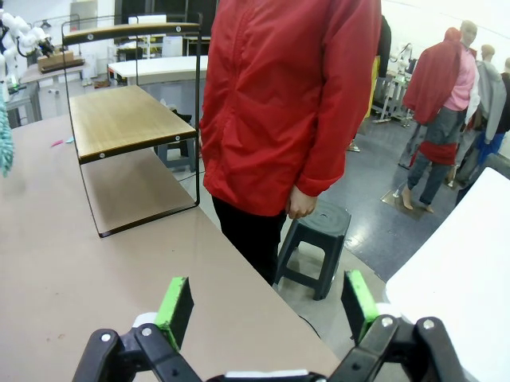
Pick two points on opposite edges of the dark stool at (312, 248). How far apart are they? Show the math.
True size ≈ 42.4 cm
Edges: (300, 283), (329, 203)
Size in the image = sqrt((329 - 300)^2 + (283 - 203)^2) = 85 px
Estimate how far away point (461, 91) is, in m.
1.615
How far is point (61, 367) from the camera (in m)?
0.261
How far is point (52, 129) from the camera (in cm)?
82.7
